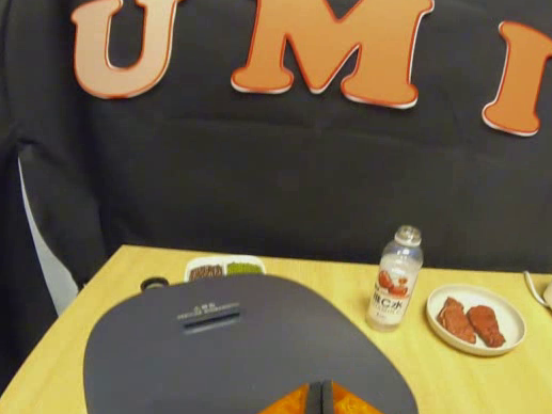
1. Report the depth value at the surface at (522, 107). (in cm)
approximately 54.4 cm
2. Checking: how far is the surface at (393, 354) from my camera right now? (in cm)
approximately 44.5 cm
3. What is the depth value of the surface at (344, 169)? (in cm)
approximately 65.9 cm
4. Does the surface at (94, 35) or the surface at (450, 312) sit farther from the camera?
the surface at (94, 35)
5. Give me the range from the camera to the surface at (187, 265). (in cm)
approximately 67.4 cm
